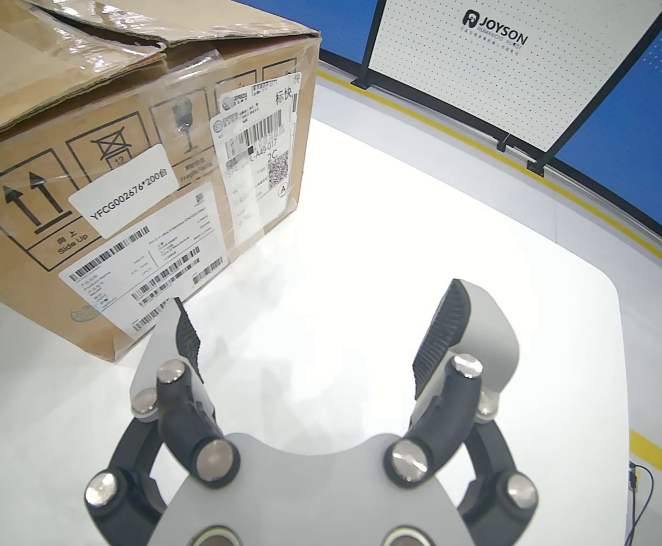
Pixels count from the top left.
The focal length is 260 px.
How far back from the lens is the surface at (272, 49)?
Approx. 15.0cm
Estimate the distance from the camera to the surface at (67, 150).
Approx. 9.3cm
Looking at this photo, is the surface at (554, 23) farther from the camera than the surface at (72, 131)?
Yes
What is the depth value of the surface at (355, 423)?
Approx. 20.4cm
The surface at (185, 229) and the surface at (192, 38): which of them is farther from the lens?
The surface at (185, 229)
